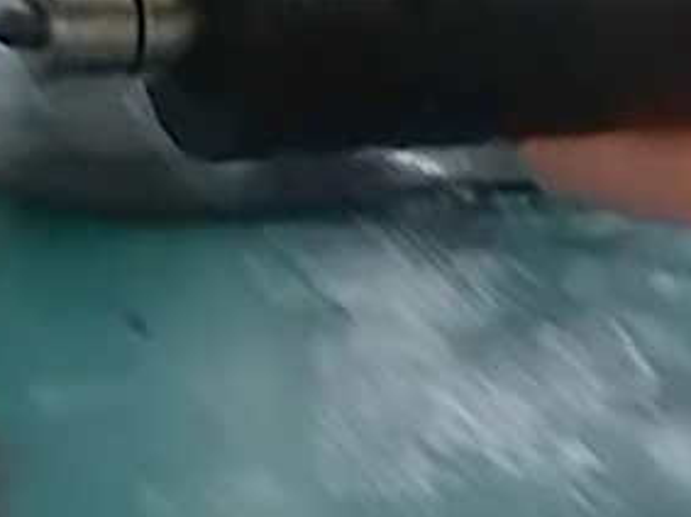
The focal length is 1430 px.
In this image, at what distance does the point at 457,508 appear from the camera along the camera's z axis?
0.31 meters

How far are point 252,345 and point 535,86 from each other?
172 mm

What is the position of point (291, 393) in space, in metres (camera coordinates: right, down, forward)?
(-0.012, 0.032, 0.341)

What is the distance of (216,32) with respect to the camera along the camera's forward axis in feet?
0.54

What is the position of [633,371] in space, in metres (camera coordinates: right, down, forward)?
(0.071, 0.028, 0.347)

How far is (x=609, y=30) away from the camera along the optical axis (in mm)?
209

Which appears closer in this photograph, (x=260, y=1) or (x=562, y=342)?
(x=260, y=1)

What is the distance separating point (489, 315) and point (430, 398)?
0.04m

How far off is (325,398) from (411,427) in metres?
0.02

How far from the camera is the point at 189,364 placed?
35.3 centimetres

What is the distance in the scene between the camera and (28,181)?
407 millimetres

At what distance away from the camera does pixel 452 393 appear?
0.34 meters

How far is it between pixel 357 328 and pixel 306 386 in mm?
32

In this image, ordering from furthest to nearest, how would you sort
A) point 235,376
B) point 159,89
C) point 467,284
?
1. point 467,284
2. point 235,376
3. point 159,89

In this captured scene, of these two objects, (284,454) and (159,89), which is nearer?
(159,89)

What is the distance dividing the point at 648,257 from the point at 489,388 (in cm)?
7.6

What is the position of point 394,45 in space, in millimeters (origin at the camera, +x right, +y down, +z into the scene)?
(6, -27, 183)

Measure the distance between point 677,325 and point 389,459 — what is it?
94 millimetres

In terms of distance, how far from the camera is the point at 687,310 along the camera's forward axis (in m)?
0.38

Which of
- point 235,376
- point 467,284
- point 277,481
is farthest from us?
point 467,284

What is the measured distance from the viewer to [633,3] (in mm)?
213

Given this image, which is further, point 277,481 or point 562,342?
point 562,342

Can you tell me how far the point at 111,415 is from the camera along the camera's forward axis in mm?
339
